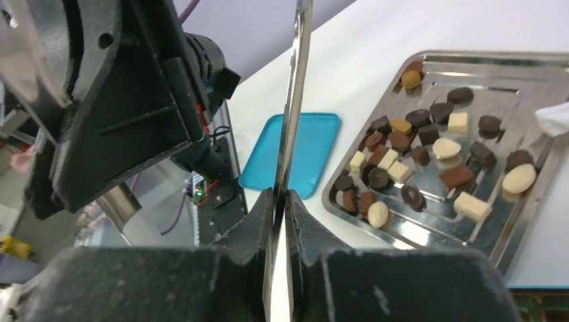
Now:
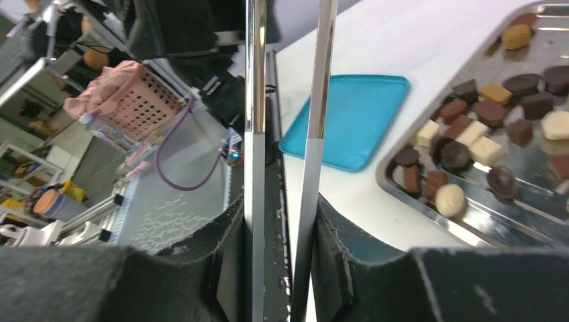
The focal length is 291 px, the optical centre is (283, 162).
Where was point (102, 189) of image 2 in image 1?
[51, 241]
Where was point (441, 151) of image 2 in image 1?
[368, 175]
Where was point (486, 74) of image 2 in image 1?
[395, 110]
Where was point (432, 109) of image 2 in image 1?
[359, 140]
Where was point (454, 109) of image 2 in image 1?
[374, 139]
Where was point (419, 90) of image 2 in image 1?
[348, 125]
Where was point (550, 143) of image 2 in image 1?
[440, 162]
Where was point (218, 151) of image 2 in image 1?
[182, 192]
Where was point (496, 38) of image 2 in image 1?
[398, 81]
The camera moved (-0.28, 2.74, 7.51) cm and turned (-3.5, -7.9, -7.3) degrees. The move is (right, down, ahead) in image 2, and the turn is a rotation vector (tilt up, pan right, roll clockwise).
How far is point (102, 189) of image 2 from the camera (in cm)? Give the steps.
Same point in image 1: (51, 241)
Lens distortion: small
Without the rotation = (51, 241) rotated by (3.5, 7.9, 7.3) degrees = (106, 191)
Shift in x = 106 - 102 = 4 px, too small to triangulate
Estimated depth: about 304.2 cm
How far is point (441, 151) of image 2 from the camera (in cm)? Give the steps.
Same point in image 1: (368, 175)
Lens distortion: small
Without the rotation = (368, 175) rotated by (3.5, 7.9, 7.3) degrees = (412, 171)
Shift in x = 412 - 441 = -29 px
Pixels from centre = 412 - 283 = 129 px
Depth = (focal length * move right - pixels from centre * move ahead) / shift = (291 * (-0.28) - 129 * 7.51) / (-29) = (-81.48 - 968.79) / (-29) = -1050.27 / (-29) = 36.2 cm
